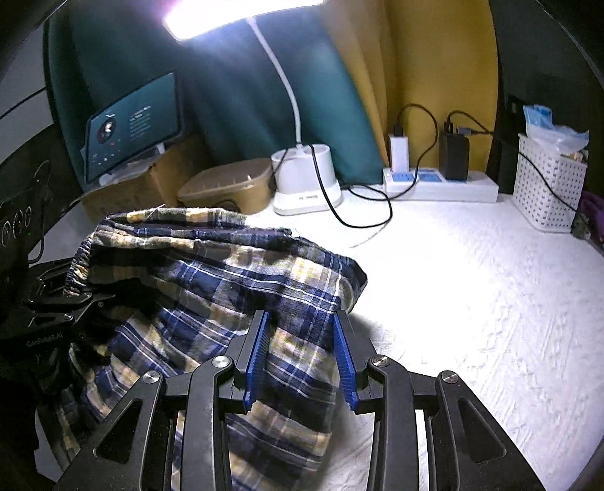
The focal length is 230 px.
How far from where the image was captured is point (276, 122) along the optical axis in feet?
1.082

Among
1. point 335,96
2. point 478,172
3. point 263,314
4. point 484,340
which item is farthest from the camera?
point 478,172

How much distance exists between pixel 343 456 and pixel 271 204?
341 mm

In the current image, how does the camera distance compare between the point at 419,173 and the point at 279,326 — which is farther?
the point at 419,173

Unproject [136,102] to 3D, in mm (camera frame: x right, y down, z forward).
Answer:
(-321, -311, 293)

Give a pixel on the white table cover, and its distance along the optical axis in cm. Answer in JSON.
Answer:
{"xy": [472, 302], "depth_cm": 16.3}

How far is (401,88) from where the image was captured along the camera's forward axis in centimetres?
25.1

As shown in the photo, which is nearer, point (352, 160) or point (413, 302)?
point (413, 302)

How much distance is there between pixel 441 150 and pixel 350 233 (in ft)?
0.663

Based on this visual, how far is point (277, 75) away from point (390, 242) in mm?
269

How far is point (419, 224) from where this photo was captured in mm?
257

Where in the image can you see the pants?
(211, 272)

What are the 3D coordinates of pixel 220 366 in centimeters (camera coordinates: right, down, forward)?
(-2.8, 3.7, 7.2)

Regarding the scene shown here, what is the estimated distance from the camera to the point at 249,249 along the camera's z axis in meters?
0.128

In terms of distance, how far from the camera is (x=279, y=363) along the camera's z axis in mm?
102

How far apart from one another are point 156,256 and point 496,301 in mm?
280

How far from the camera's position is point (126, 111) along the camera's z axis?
0.969ft

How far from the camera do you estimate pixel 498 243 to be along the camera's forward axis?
199 mm

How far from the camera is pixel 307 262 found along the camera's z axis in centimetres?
12.4
